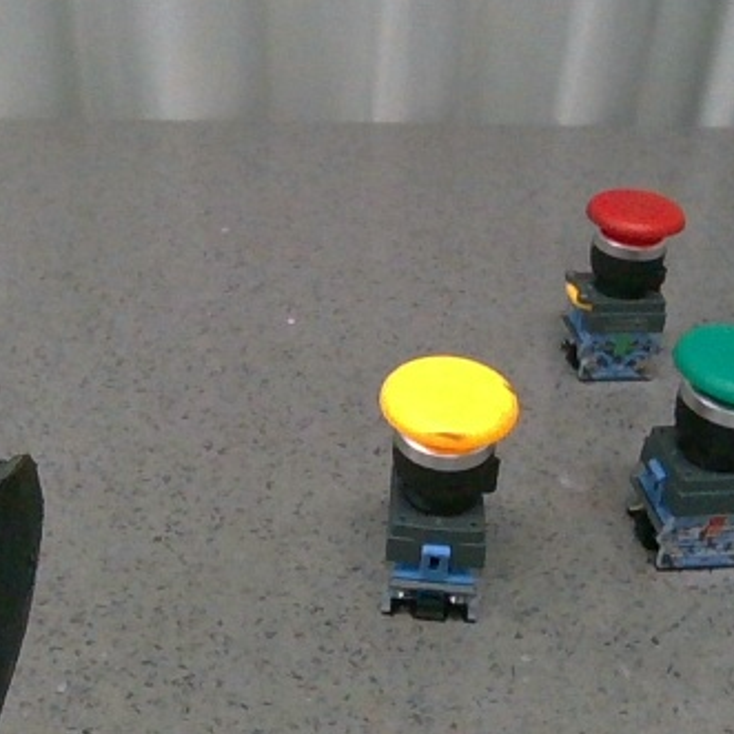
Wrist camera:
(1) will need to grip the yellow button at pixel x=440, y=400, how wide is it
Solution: Approximately 37 mm.
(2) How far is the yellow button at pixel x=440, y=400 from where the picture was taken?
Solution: It's 249 mm away.
